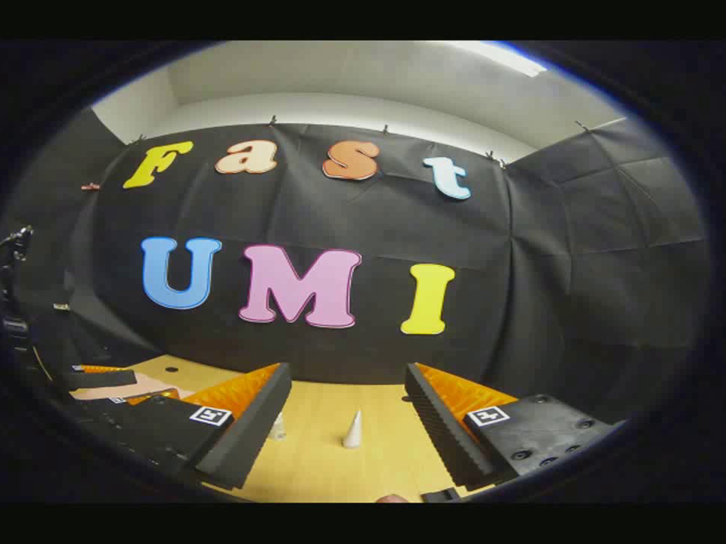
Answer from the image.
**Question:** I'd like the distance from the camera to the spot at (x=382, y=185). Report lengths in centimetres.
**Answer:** 71.9

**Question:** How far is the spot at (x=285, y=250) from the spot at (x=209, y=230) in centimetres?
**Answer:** 29.4

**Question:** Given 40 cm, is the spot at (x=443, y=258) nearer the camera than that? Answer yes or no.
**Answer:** No

